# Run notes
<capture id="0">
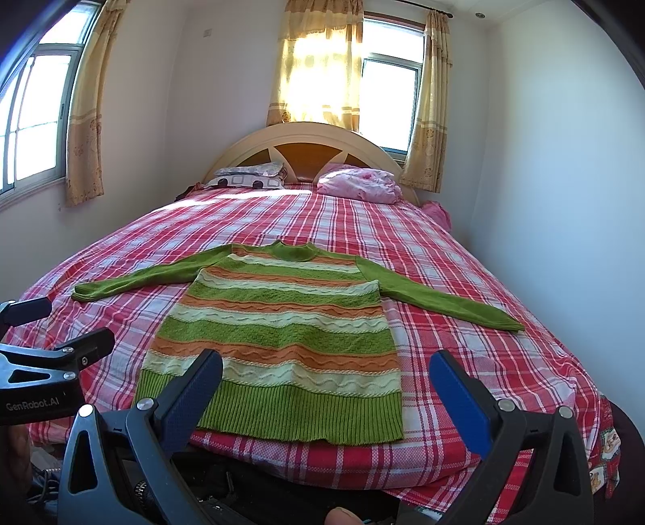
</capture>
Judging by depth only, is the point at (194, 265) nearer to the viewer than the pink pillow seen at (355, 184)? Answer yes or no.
yes

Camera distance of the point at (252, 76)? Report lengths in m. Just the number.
1.70

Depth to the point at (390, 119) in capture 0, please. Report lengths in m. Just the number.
1.89

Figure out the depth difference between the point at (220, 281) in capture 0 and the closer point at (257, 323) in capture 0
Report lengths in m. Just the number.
0.13

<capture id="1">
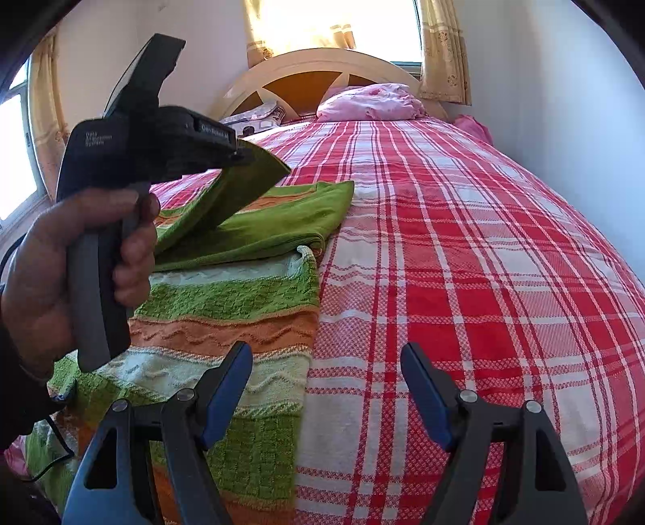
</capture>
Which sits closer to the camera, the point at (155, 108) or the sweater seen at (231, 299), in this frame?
point at (155, 108)

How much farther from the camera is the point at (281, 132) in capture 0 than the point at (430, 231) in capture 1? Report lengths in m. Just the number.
1.60

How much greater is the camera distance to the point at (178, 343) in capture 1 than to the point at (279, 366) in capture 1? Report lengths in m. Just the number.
0.02

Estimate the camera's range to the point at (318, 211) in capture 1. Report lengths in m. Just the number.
0.28

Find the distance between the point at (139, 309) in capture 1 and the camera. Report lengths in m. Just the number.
0.19

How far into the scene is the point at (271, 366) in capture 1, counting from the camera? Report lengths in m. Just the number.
0.14

